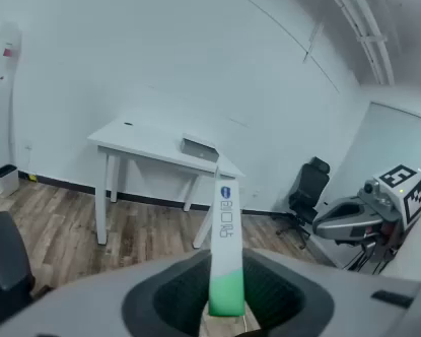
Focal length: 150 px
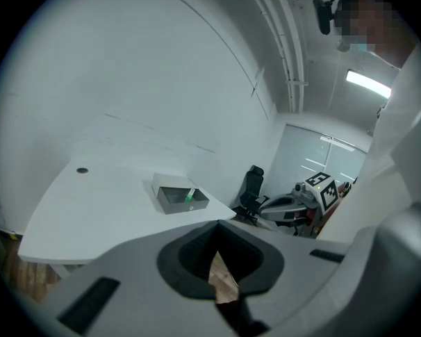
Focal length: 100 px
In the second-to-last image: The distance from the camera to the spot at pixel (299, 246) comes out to 1.794 metres.
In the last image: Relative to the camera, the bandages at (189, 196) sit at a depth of 0.469 metres.
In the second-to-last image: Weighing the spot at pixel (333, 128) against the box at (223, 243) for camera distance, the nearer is the box at (223, 243).
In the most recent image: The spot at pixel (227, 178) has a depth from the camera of 1.577 metres.
